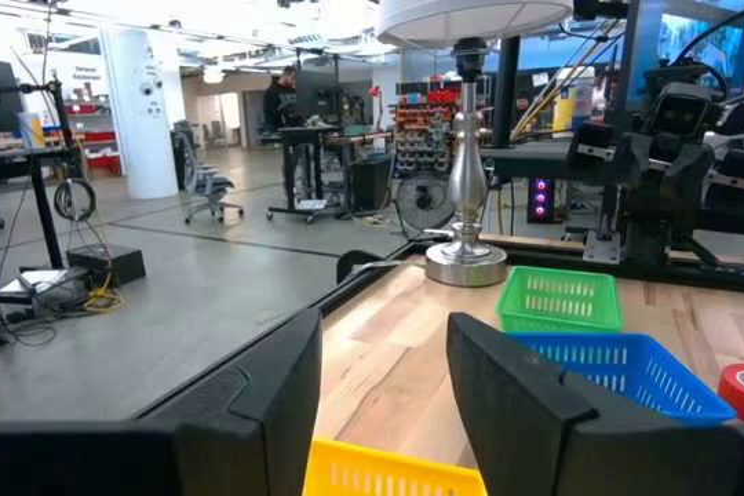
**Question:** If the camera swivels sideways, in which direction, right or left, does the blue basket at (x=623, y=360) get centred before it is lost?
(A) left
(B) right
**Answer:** (B)

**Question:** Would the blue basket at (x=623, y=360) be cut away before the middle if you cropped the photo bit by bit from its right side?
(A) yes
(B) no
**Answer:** (A)

